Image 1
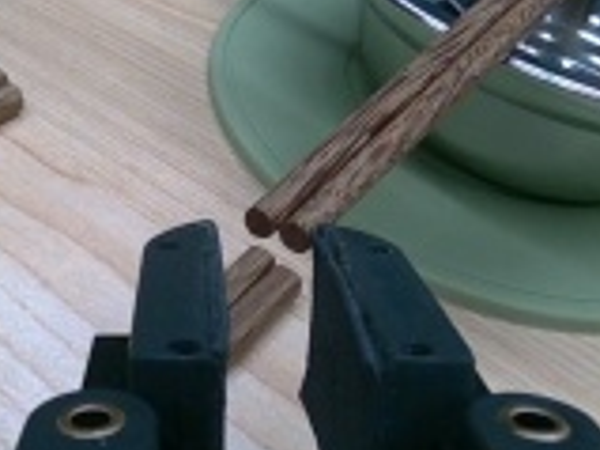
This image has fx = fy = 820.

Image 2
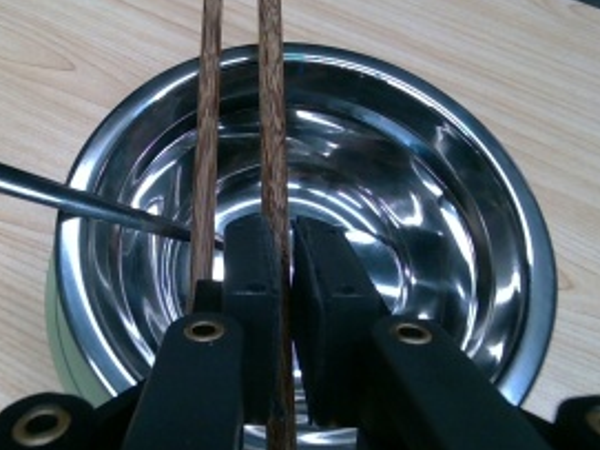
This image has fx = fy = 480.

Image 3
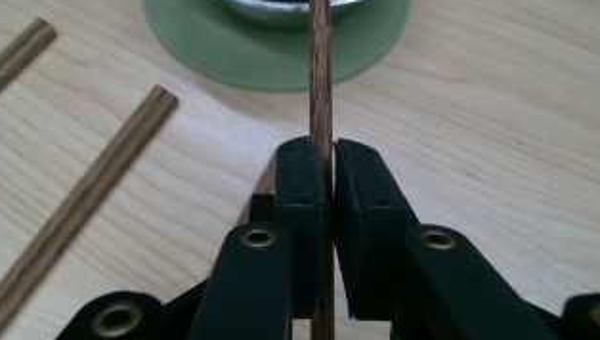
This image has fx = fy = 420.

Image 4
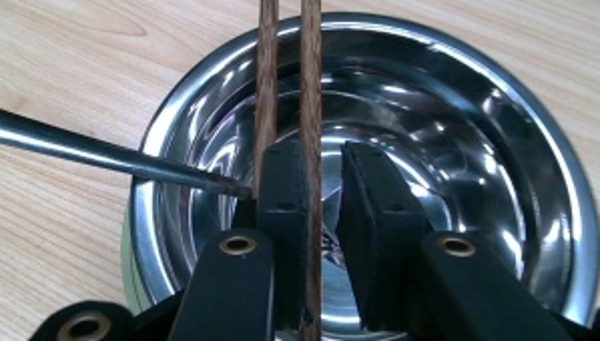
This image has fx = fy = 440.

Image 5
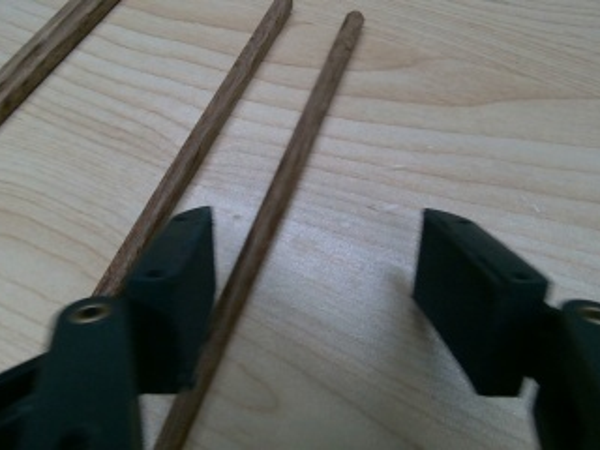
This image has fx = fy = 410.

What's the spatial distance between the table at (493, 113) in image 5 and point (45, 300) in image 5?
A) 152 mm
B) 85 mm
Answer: A) 152 mm
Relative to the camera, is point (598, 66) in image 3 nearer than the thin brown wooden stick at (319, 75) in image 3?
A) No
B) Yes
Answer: A) No
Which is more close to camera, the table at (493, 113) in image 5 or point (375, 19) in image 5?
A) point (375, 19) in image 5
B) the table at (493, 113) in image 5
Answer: B) the table at (493, 113) in image 5
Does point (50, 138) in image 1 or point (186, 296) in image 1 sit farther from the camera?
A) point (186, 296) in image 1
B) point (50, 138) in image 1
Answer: B) point (50, 138) in image 1
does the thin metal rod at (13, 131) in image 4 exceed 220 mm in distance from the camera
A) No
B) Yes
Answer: A) No
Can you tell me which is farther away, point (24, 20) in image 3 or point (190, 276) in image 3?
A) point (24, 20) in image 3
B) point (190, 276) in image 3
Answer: A) point (24, 20) in image 3
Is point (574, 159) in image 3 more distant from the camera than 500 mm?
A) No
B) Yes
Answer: A) No
